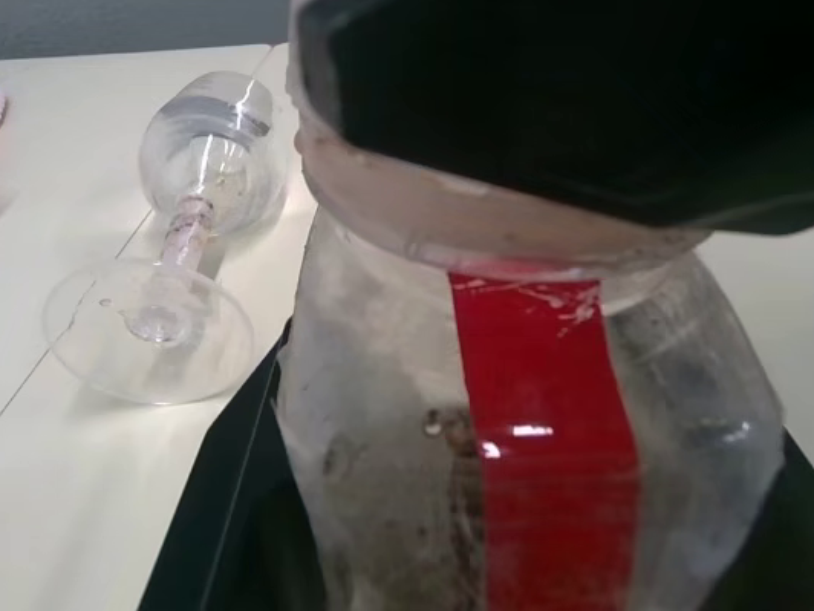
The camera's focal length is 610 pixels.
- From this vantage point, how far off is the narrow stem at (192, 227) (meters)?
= 0.265
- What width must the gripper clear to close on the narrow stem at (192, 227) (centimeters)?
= 1.6
